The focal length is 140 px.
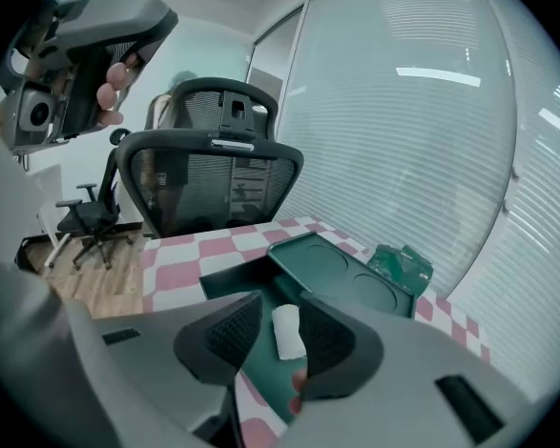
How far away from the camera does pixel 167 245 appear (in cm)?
28.2

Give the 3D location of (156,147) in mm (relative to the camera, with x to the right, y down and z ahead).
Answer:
(-253, -154, 217)

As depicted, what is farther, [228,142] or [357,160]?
[357,160]

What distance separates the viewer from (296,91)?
646mm

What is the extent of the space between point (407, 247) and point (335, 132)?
1.715ft

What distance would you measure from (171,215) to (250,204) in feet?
0.82

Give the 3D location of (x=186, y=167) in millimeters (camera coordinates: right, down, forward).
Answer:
(-221, -132, 289)

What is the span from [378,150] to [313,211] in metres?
0.39

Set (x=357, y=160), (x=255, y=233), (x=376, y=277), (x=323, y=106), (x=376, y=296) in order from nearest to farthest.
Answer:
1. (x=376, y=296)
2. (x=376, y=277)
3. (x=255, y=233)
4. (x=357, y=160)
5. (x=323, y=106)

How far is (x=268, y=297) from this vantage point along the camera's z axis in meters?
0.23

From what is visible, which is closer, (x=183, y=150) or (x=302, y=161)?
(x=183, y=150)

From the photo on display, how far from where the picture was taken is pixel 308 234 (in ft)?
0.99

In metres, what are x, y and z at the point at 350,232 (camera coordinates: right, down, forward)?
(0.285, 0.035, 0.547)

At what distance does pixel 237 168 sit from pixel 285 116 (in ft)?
2.16

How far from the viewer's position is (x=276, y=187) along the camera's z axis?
19.05 inches

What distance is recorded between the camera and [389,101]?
32.4 centimetres

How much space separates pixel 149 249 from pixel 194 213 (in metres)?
0.16

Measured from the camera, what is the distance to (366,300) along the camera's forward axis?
7.52 inches

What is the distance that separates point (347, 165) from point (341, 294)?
0.50m

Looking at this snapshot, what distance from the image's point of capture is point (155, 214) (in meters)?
0.32

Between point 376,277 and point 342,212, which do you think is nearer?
point 376,277

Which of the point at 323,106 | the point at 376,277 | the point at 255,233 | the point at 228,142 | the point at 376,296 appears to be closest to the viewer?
the point at 376,296

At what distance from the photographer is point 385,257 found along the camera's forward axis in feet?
1.00
